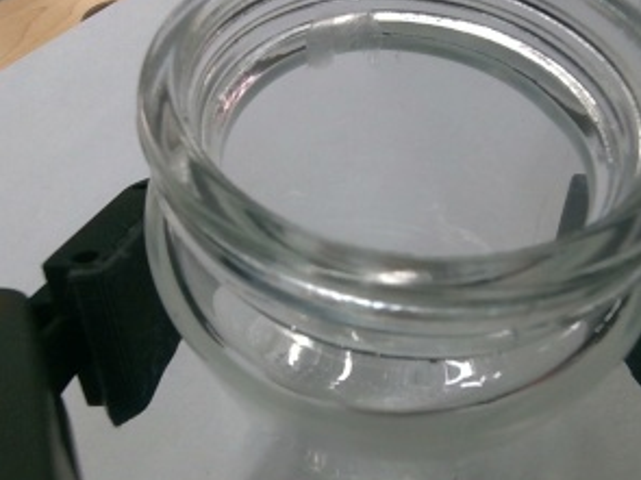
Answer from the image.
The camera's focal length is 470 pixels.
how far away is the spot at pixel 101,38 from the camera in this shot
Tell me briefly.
The spot at pixel 101,38 sits about 29.8 cm away.

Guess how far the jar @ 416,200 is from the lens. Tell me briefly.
Roughly 22.3 cm.

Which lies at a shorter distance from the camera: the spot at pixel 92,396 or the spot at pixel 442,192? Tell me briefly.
The spot at pixel 92,396 is closer to the camera.

